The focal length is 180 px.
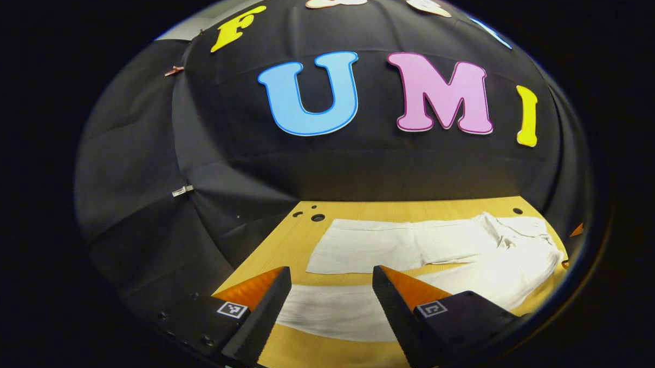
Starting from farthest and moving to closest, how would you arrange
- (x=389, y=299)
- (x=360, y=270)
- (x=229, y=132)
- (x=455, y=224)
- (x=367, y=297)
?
(x=229, y=132), (x=455, y=224), (x=360, y=270), (x=367, y=297), (x=389, y=299)

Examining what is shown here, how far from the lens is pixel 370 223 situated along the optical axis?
1.800ft

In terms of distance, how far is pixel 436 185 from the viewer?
55.5 centimetres

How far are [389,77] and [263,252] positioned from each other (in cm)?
71.1

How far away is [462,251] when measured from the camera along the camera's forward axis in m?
0.316

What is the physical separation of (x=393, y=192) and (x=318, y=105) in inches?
17.60

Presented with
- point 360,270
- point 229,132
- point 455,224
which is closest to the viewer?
point 360,270

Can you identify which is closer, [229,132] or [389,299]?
[389,299]

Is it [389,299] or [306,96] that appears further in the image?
[306,96]

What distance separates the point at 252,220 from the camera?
75.6 centimetres

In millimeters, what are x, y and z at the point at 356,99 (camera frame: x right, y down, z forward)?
(83, -282, 446)

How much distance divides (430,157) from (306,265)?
0.535 meters

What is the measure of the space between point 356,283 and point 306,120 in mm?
522

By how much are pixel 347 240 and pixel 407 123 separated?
43.2cm

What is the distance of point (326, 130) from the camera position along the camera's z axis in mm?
508

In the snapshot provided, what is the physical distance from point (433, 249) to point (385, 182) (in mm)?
326

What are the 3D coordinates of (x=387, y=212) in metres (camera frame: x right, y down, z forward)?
(0.225, 0.120, 0.612)

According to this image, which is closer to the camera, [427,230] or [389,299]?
[389,299]

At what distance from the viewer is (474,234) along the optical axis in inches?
14.17

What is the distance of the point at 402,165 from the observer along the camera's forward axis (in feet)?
1.780

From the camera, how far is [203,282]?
49.2 centimetres

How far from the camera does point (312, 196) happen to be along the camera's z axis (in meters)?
0.755

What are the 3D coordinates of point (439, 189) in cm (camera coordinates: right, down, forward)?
(42.6, 2.0, 56.2)
